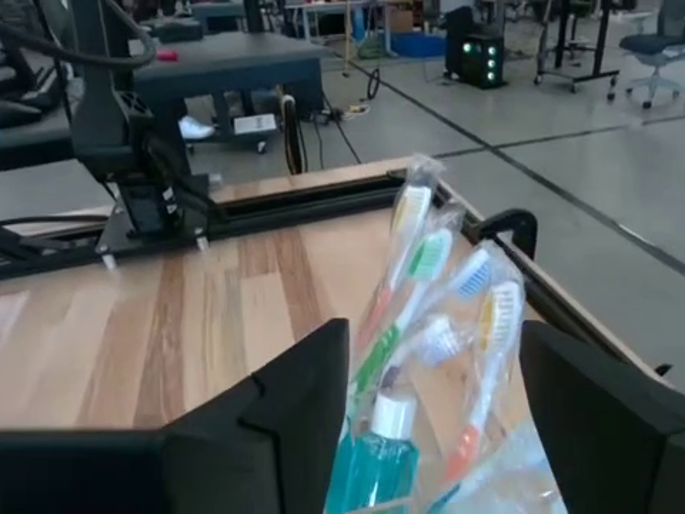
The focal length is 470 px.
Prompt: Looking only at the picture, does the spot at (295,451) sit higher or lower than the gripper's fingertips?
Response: Lower

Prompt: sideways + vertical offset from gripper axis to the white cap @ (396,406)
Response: Left by 0.8 centimetres / down by 10.6 centimetres

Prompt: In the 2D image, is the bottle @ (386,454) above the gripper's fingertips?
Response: No

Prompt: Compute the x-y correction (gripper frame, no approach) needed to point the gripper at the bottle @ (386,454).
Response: Left by 1.3 centimetres / down by 12.6 centimetres

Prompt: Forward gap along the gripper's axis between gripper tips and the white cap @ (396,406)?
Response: 11.0 centimetres

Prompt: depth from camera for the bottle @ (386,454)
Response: 24.3 centimetres

